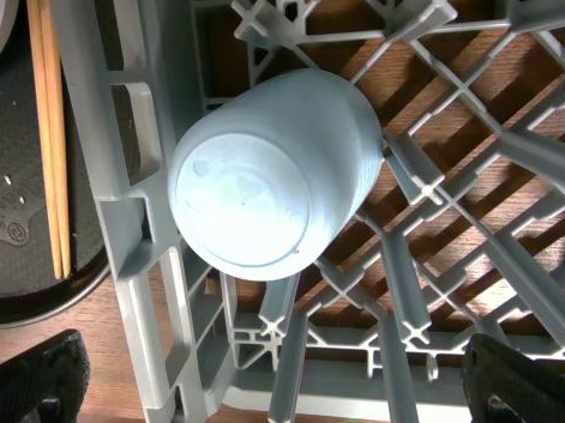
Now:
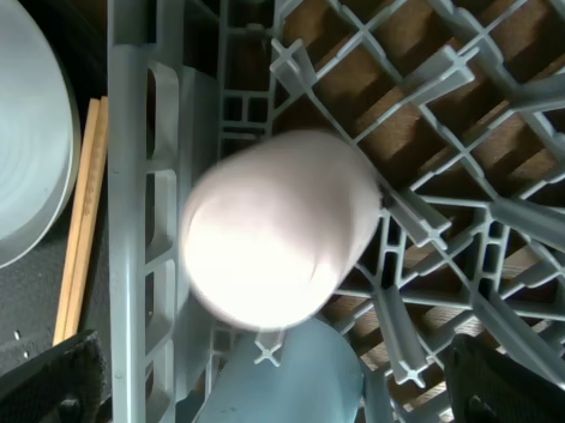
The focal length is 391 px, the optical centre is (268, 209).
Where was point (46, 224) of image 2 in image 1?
[2, 29]
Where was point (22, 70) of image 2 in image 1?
out of view
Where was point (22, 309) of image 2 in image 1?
[5, 149]
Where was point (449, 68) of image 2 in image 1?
moved
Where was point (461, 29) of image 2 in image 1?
out of view
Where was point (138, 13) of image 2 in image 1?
out of view
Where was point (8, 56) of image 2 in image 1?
out of view
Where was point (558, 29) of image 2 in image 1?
out of view
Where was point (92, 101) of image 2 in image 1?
out of view
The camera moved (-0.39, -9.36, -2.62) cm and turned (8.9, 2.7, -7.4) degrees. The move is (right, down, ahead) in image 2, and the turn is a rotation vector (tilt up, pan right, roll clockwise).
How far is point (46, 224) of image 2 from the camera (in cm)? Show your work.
Same point in image 1: (2, 29)
Lens distortion: small
With the camera's turn undone = (2, 29) rotated by (-8.9, -2.7, 7.4) degrees = (13, 62)
Shift in y = 62 − 224 = -162 px
Pixels from centre = 62 − 209 = -147 px
Depth = (focal length × move down − pixels from centre × move ahead) ÷ shift = (391 × (-9.36) − (-147) × (-2.62)) ÷ (-162) = (-3659.76 − 385.14) ÷ (-162) = -4044.9 ÷ (-162) = 25.0 cm
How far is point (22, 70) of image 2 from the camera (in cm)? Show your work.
Same point in image 1: out of view, so can't triangulate
Estimated depth ≈ 24.1 cm
